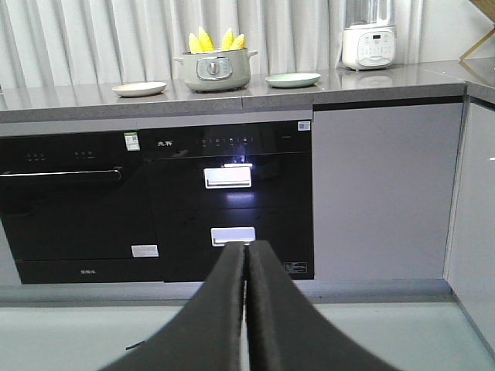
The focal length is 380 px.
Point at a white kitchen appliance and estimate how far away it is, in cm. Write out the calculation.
Pixel: (368, 42)
Opposite edges: (343, 35), (394, 35)
Span in pixels = 394 - 343 = 51 px
Real span ~ 20.1 cm
Distance from the camera = focal length * real span / span in pixels = 380 * 20.1 / 51 = 149.8 cm
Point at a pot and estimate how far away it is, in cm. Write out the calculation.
Pixel: (219, 69)
Opposite edges: (215, 51), (218, 90)
Span in pixels = sqrt((218 - 215)**2 + (90 - 51)**2) = 39 px
Real span ~ 13.9 cm
Distance from the camera = focal length * real span / span in pixels = 380 * 13.9 / 39 = 135.4 cm
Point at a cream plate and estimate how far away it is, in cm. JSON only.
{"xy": [140, 89], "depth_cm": 134.7}
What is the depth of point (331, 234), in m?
1.405
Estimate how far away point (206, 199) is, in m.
1.394
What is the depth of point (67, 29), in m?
1.783
